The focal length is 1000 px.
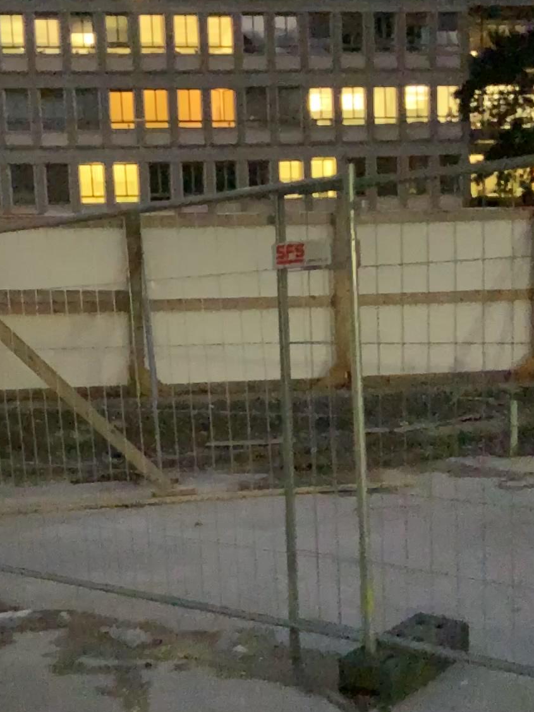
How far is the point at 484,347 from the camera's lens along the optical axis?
3623 mm

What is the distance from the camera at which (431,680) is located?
395cm

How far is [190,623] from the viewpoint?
4.59 meters

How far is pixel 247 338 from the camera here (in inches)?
165

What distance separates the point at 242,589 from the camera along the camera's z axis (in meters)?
4.35

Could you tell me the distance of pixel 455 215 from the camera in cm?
364
